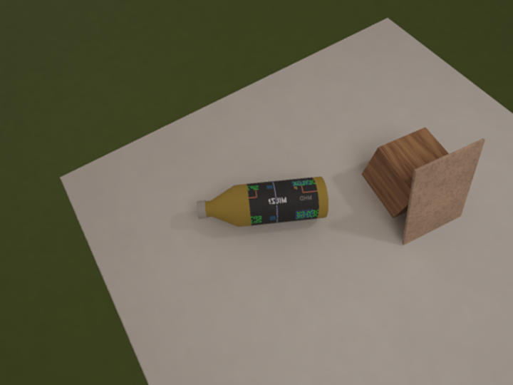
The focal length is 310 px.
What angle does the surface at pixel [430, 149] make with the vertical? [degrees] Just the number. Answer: 90
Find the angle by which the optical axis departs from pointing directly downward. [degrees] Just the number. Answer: 26
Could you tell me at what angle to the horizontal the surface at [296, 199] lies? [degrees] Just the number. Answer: 23
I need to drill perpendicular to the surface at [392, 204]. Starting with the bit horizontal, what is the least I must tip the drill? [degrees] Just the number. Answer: 0
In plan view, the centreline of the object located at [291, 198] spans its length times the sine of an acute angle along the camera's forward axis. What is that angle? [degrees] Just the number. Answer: 6
